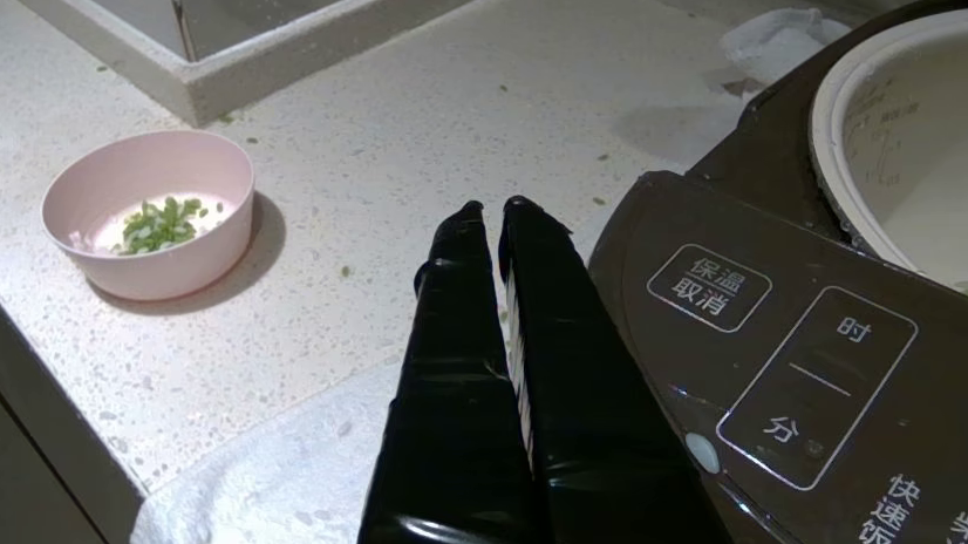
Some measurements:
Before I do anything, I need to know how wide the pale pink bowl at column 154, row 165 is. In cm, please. 12.5
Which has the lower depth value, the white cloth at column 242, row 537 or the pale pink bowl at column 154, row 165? white cloth
